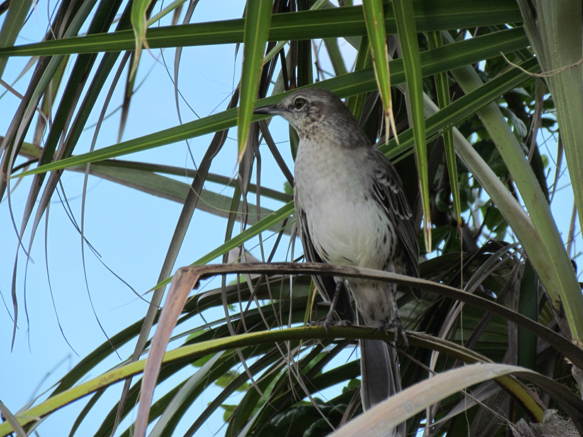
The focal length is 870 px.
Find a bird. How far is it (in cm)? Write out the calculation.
Position in the image: (353, 225)
Edge pixels: (313, 87), (402, 435)
Size in pixels = sqrt((402 - 313)**2 + (435 - 87)**2) = 359 px
True size ~ 25.1 cm
Distance = focal length * true size / size in pixels = 870 * 25.1 / 359 = 60.8 cm
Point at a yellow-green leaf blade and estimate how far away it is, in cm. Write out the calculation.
Position in the image: (448, 134)
Edge pixels: (434, 32), (460, 224)
Size in pixels = sqrt((460 - 434)**2 + (224 - 32)**2) = 194 px
True size ~ 11.0 cm
Distance = focal length * true size / size in pixels = 870 * 11.0 / 194 = 49.3 cm
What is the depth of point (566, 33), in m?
0.446
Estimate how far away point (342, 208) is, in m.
0.590
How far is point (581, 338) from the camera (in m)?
0.433
